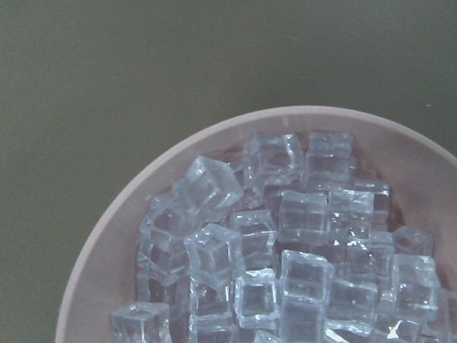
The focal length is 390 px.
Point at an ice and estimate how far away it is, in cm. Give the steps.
Location: (140, 324)
Endpoints: (114, 335), (168, 331)
Size in the image = √((168 - 114)² + (335 - 331)²) = 54 px
Actual size ≈ 2.6 cm
Depth = focal length · actual size / size in the image = 390 · 2.6 / 54 = 18.8 cm
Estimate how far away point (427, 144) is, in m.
0.164
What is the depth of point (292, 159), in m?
0.189
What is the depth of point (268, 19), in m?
0.269
